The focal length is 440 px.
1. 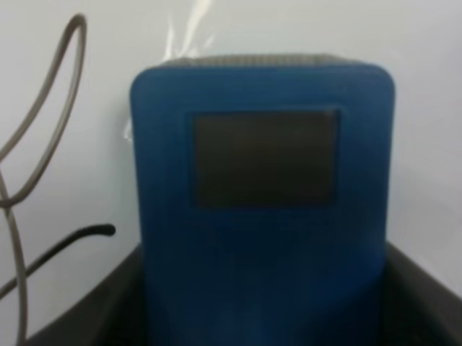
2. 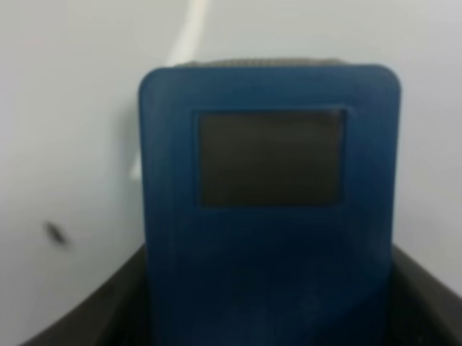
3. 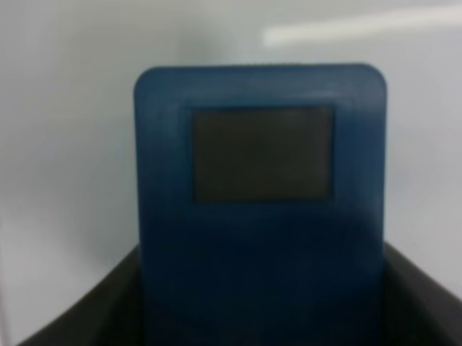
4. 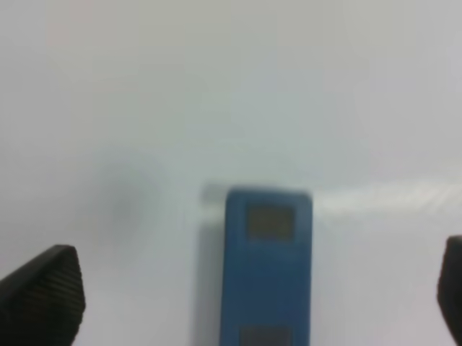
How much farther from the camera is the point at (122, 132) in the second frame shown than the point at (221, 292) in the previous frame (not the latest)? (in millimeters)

47

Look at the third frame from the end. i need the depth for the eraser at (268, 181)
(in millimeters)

88

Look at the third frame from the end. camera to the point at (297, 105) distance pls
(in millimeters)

85

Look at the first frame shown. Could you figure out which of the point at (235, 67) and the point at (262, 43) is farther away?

point at (262, 43)

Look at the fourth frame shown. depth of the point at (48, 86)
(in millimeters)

341

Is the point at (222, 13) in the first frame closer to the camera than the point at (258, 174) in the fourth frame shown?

Yes.

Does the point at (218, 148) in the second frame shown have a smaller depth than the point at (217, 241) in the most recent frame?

Yes.

